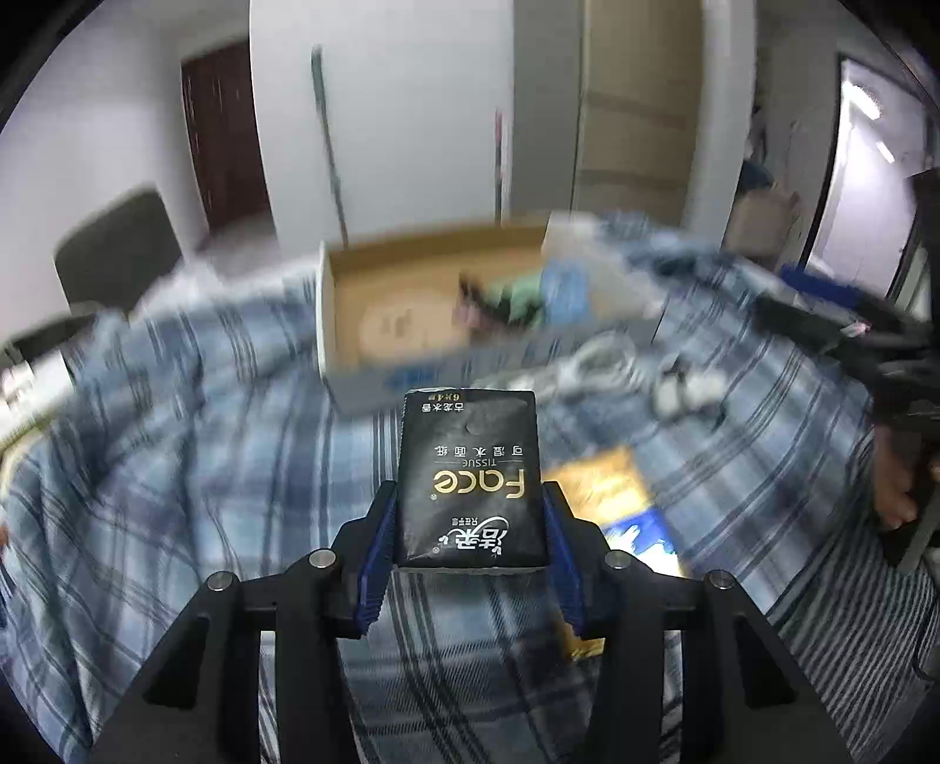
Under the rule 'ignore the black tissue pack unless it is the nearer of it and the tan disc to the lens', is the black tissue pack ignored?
no
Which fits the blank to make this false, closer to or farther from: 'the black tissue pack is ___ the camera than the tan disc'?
farther from
